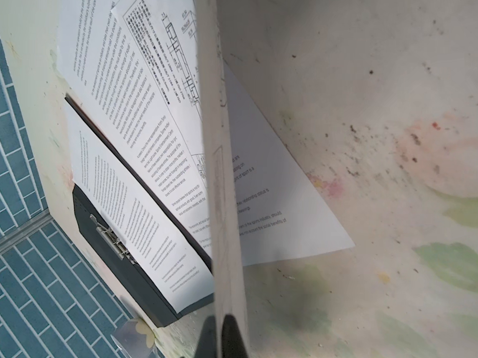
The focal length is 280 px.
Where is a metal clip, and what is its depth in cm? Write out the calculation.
Pixel: (105, 232)
Edges: (91, 214), (132, 264)
Size in pixels = sqrt((132 - 91)^2 + (264 - 214)^2) = 65 px
Actual size ≈ 11.6 cm
Distance from the camera = focal length * actual size / size in pixels = 280 * 11.6 / 65 = 50.0 cm
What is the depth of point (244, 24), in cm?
15.8
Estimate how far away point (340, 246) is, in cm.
19.1
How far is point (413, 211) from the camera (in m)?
0.147
